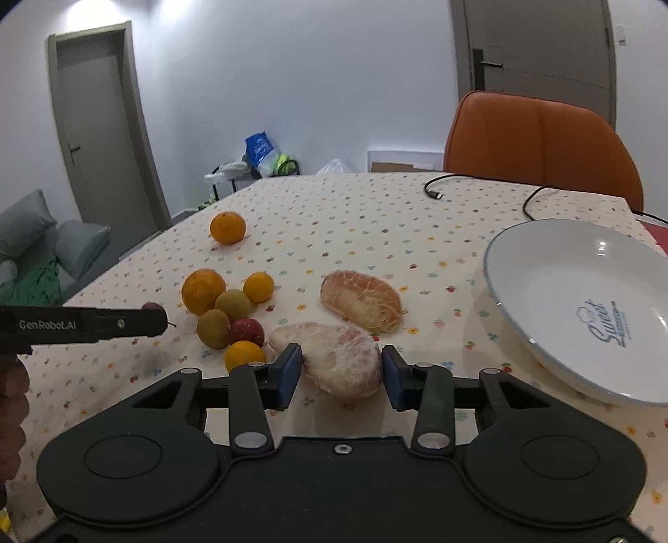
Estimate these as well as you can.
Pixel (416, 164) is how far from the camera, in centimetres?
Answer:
159.6
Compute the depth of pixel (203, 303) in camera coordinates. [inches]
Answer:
8.9
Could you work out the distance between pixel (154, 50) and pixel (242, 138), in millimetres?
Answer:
1309
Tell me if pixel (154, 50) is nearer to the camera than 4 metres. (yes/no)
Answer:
Yes
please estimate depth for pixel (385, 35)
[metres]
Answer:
1.272
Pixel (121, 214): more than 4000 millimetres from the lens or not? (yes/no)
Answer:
No
